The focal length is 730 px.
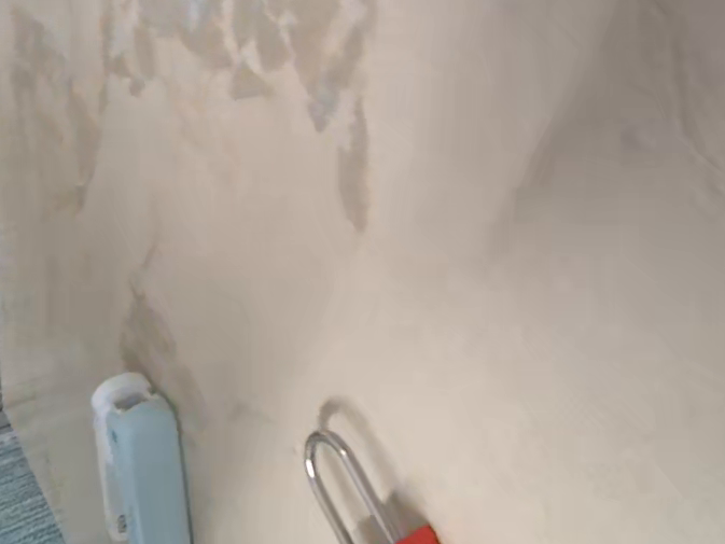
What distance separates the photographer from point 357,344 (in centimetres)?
21.8

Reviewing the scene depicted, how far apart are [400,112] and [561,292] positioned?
0.058m

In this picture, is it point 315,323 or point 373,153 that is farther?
point 315,323

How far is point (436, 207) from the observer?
0.586 ft

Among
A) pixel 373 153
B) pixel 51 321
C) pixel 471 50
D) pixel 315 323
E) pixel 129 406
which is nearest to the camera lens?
pixel 471 50

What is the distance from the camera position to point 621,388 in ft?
0.487

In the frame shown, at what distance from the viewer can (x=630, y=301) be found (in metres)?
0.143

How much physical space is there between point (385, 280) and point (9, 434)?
725mm

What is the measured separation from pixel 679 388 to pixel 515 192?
0.051 m

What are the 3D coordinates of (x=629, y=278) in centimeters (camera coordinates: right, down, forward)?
(5.2, 0.2, 14.2)

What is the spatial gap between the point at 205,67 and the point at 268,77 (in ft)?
0.126

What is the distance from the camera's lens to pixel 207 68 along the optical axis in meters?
0.248

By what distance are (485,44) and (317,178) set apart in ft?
0.235

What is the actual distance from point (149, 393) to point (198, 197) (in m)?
0.127

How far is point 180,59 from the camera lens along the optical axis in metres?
0.261

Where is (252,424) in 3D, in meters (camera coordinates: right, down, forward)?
(-0.044, 0.058, 0.288)

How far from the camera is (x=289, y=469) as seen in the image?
273 mm

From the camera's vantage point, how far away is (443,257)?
18.1cm

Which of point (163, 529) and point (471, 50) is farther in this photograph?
point (163, 529)

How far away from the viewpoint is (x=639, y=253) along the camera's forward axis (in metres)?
0.139

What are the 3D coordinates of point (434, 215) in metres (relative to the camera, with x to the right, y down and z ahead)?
(0.018, -0.012, 0.180)

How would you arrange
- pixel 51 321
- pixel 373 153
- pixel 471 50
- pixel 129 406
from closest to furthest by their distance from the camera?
pixel 471 50 → pixel 373 153 → pixel 129 406 → pixel 51 321
